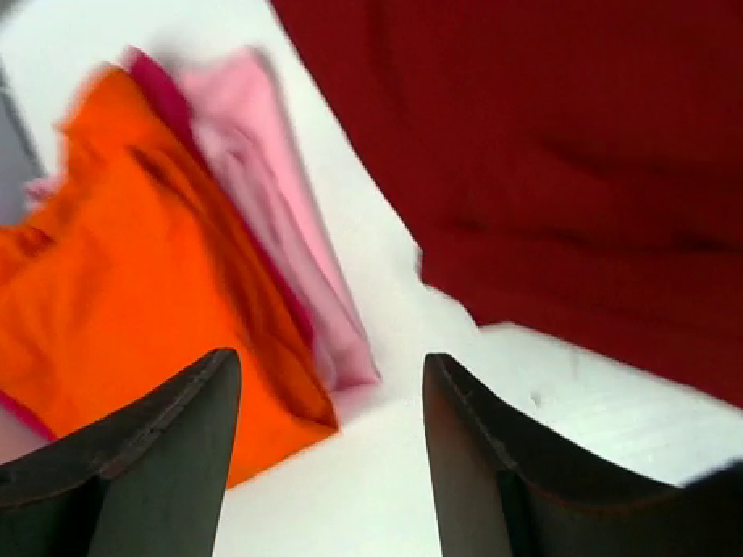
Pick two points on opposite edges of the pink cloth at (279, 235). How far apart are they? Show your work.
True size: about 19.8 cm
Opposite edges: (217, 63), (335, 387)
Size in the image = sqrt((335 - 217)^2 + (387 - 63)^2) = 345 px
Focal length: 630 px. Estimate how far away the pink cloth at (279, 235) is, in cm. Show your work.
Distance = focal length * true size / size in the image = 630 * 19.8 / 345 = 36.2 cm
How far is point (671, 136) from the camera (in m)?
0.267
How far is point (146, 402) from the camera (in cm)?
10.7
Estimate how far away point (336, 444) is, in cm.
38.8
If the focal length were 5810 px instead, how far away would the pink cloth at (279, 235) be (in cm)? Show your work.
Distance = focal length * true size / size in the image = 5810 * 19.8 / 345 = 333.4 cm
